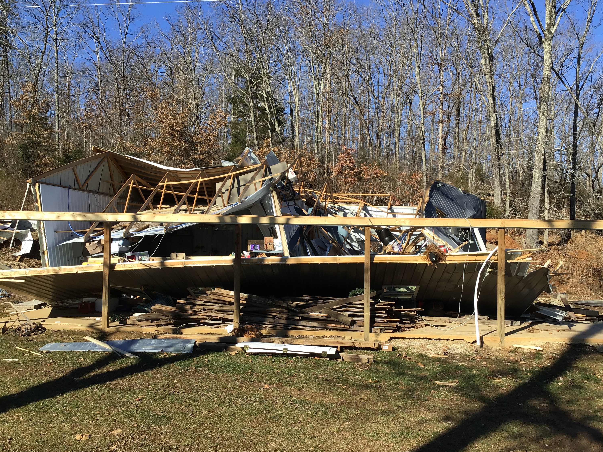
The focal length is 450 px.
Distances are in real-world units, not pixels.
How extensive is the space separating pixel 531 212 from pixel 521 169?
7302 millimetres

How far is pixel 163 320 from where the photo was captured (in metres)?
8.59

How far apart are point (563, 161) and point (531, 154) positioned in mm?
2101

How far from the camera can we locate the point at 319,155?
89.9 ft

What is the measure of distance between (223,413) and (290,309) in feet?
12.3

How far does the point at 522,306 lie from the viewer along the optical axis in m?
9.79

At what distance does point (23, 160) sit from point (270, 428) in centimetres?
2412

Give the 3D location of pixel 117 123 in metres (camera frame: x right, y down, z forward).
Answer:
(-13.36, -7.49, 32.22)

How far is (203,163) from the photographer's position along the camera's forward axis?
23510 mm

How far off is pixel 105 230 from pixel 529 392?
283 inches

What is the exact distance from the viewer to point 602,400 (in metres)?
5.56

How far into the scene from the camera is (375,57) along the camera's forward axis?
3232 centimetres

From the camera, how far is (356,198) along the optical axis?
24763 millimetres

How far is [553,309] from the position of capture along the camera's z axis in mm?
10027

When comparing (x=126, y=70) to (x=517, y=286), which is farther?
(x=126, y=70)

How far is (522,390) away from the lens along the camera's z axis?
587cm

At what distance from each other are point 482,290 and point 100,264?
7.76m

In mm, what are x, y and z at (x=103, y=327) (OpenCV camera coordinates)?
(-3656, 1869, 8253)

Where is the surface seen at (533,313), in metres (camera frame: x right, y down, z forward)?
(5.20, 1.96, 10.04)

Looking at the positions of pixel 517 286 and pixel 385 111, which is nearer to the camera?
pixel 517 286

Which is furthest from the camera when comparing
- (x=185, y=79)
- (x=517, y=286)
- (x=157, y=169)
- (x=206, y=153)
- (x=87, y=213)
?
(x=185, y=79)

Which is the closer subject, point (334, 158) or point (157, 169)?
point (157, 169)

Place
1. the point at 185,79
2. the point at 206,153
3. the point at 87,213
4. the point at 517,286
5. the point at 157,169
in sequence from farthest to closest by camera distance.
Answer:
the point at 185,79, the point at 206,153, the point at 157,169, the point at 517,286, the point at 87,213
